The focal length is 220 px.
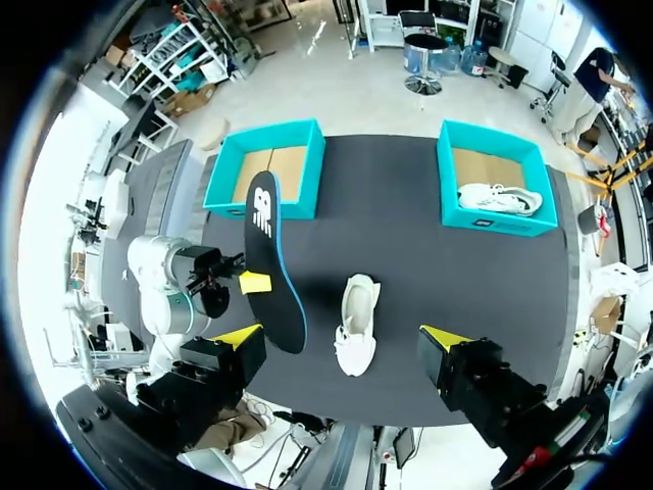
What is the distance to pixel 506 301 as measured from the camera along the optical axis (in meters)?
0.513

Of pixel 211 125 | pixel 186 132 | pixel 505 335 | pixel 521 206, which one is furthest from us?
pixel 186 132

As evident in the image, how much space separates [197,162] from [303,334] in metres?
1.352

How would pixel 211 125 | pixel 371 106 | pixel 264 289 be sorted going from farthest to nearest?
1. pixel 371 106
2. pixel 211 125
3. pixel 264 289

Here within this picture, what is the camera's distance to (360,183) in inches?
25.90

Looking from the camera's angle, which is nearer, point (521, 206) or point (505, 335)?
point (521, 206)

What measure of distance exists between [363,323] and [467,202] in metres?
0.436

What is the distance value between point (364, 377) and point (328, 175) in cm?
65.3

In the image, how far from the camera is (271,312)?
28.1cm

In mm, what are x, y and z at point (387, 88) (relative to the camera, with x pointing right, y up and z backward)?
(440, 1610, -1638)

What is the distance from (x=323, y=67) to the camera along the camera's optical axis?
6.041ft

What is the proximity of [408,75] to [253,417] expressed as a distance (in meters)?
3.582

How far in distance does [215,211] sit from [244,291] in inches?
20.95

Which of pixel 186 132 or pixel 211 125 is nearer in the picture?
pixel 211 125

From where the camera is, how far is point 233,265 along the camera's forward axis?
0.307m

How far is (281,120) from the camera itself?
1786 millimetres

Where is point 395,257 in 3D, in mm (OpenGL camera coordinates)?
(151, -18, -604)

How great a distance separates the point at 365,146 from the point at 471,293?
58.8cm

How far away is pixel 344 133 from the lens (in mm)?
1627

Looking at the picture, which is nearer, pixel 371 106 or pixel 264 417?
pixel 264 417

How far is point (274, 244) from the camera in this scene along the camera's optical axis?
241 mm

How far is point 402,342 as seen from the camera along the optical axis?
56.1 centimetres

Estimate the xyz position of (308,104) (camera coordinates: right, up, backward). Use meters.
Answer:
(-0.340, 1.463, -1.761)
